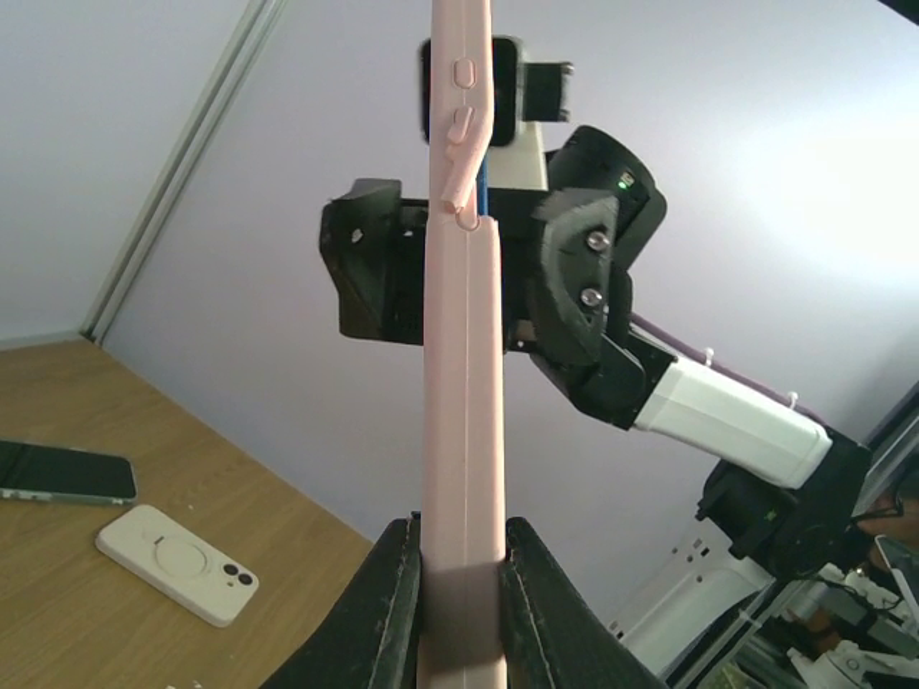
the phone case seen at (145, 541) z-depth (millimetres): 542
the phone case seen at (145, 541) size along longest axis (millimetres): 149
